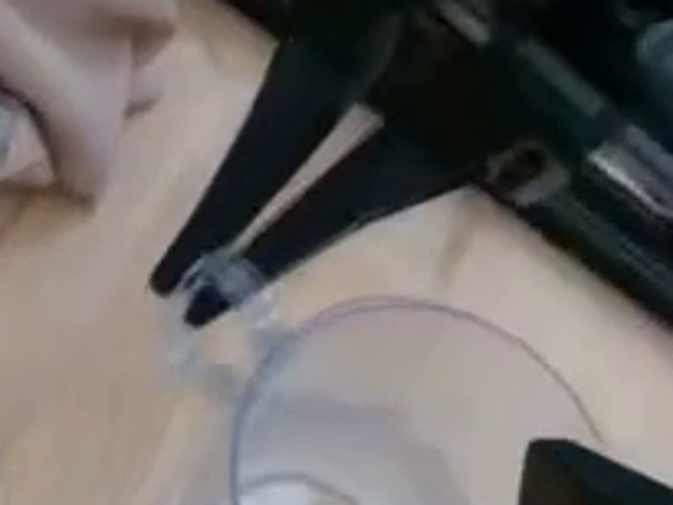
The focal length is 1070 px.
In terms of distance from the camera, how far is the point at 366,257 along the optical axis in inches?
21.14

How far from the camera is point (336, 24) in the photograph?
0.201 meters

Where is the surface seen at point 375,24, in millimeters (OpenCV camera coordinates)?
(6, -41, 200)

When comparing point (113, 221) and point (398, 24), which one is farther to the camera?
point (113, 221)

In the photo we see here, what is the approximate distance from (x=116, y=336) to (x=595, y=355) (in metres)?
0.292

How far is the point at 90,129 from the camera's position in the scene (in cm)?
42.2

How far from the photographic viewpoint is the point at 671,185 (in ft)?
0.669

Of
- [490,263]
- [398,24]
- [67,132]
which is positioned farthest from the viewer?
[490,263]

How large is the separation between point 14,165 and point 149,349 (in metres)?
0.091

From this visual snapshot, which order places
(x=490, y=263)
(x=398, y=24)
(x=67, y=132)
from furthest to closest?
(x=490, y=263)
(x=67, y=132)
(x=398, y=24)

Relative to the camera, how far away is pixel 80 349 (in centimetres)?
40.4

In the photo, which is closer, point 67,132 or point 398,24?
point 398,24

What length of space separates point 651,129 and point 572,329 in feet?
1.347

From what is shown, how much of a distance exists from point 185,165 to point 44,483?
188 millimetres

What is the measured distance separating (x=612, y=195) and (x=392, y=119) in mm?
494

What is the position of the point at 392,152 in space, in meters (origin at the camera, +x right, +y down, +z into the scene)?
(0.009, -0.018, 0.203)

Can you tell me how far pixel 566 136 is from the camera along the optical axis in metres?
0.196

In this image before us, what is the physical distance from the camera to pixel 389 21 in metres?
0.200

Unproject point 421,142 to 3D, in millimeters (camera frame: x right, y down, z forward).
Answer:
(15, -20, 202)

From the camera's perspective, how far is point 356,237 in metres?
0.542

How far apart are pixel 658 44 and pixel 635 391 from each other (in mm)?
428

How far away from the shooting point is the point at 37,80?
39.5 centimetres

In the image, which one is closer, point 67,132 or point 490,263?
point 67,132
